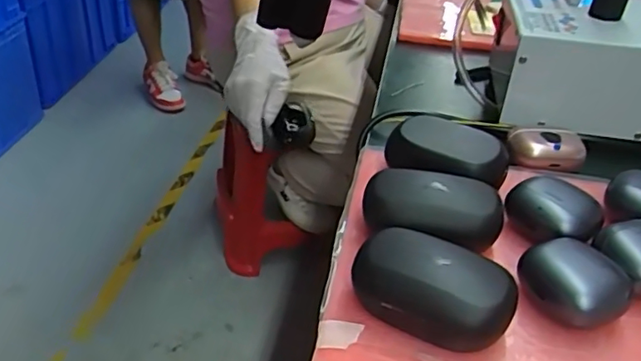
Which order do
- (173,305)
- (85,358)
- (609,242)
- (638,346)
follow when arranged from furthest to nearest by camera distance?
(173,305) > (85,358) > (609,242) > (638,346)

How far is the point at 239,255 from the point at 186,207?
24.9 cm

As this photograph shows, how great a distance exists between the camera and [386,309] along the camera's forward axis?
0.314 metres

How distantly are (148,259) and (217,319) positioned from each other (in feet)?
0.881

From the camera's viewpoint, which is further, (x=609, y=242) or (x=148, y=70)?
(x=148, y=70)

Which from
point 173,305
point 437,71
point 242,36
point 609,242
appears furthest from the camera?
point 173,305

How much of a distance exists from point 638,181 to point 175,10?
5.920 feet

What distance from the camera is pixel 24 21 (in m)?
1.668

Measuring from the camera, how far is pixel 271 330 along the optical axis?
1.196m

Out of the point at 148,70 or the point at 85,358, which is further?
the point at 148,70

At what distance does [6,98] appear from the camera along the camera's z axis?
1617mm

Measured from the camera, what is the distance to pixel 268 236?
52.49 inches

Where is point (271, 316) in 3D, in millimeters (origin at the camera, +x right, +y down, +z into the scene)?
(-102, 287, 1232)

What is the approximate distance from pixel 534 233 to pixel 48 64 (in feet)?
5.777

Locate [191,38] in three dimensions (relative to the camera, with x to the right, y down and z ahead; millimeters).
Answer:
(-438, -481, 1979)

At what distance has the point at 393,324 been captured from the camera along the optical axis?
0.316m

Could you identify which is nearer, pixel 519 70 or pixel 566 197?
pixel 566 197

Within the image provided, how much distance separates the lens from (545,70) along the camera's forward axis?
47.7cm

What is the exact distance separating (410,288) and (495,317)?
44 millimetres

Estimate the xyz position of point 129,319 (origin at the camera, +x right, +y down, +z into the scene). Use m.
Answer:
(-0.407, 0.298, 1.246)

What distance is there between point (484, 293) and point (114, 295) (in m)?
1.167

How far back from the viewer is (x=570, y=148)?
0.455 meters

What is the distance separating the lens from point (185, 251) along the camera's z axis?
1.414m
